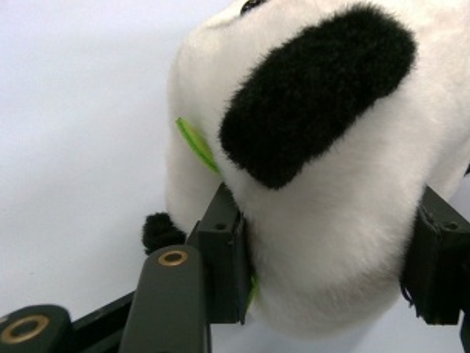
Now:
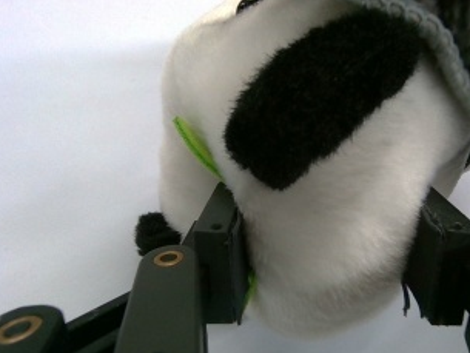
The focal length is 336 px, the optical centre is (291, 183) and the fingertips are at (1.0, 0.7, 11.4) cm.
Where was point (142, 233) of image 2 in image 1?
[149, 233]
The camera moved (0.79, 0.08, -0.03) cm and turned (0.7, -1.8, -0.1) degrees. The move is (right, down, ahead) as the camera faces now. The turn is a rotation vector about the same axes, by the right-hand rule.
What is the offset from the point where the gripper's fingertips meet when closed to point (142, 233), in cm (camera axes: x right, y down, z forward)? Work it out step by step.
In image 1: (149, 233)
Lens distortion: small
Without the rotation = (149, 233) rotated by (-0.7, 1.8, 0.1) degrees = (161, 236)
Parallax in x = 161 − 142 = 19 px
Pixels from centre = 161 − 291 = -130 px
Depth = (focal length × move right − pixels from centre × move ahead) ÷ parallax = (336 × 0.79 − (-130) × (-0.03)) ÷ 19 = (265.44 − 3.9) ÷ 19 = 261.54 ÷ 19 = 13.8 cm
Right of the camera = (x − centre x) × depth ÷ focal length = (142 − 291) × 13.8 ÷ 336 = -6.1 cm
Down from the camera = (y − centre y) × depth ÷ focal length = (233 − 183) × 13.8 ÷ 336 = 2.1 cm
From the fingertips = (right, down, depth) − fingertips = (-6.1, 2.1, 13.8) − (1.0, 0.7, 11.4) = (-7.1, 1.4, 2.4) cm
Between the fingers? no
